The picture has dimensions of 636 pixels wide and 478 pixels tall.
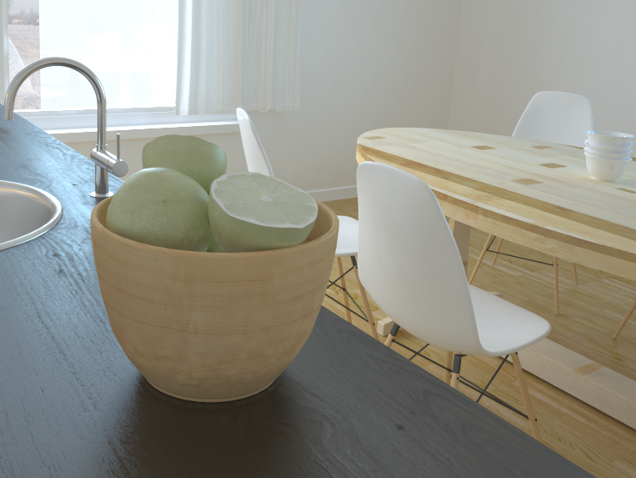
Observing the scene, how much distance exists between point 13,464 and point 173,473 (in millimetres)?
109

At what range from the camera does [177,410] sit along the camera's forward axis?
1.94 feet

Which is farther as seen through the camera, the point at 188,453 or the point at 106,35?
the point at 106,35

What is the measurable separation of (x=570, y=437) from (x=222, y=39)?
8.41 ft

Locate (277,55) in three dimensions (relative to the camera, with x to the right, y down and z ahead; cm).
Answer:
(-23, -104, 411)

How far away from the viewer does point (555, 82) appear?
175 inches

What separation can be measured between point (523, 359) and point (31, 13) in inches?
106

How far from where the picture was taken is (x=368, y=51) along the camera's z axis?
4589 mm

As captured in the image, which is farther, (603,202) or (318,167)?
(318,167)

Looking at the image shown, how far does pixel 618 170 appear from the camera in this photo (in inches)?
97.2

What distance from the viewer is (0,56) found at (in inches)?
133

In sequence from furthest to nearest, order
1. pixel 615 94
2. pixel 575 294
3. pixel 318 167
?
pixel 318 167, pixel 615 94, pixel 575 294

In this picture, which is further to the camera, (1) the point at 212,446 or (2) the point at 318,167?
(2) the point at 318,167

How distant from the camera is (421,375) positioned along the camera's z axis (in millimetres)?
674

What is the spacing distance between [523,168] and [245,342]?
2227mm

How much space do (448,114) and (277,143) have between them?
4.72ft

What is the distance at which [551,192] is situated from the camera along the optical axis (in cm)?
231

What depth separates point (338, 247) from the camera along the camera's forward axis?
2.51m

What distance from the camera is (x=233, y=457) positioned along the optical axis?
540mm

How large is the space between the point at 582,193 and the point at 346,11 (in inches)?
98.7

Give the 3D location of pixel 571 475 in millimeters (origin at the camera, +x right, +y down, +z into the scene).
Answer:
(180, 167, 554)

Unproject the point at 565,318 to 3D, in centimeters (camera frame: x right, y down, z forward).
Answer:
(105, 33, 324)

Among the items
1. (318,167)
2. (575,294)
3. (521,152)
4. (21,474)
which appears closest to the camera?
(21,474)
